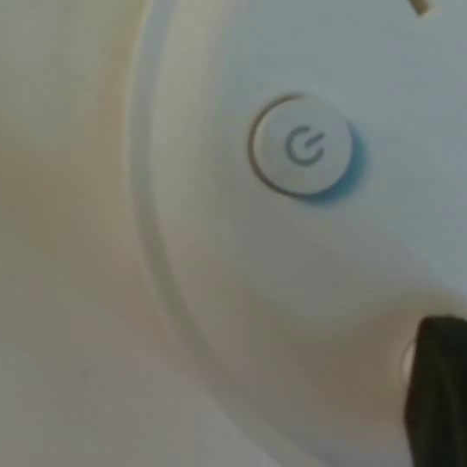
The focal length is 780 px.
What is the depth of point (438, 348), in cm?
10.9
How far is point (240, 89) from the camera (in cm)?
11.7
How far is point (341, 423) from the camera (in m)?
0.12
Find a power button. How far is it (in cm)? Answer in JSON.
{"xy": [302, 138], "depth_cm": 11.6}
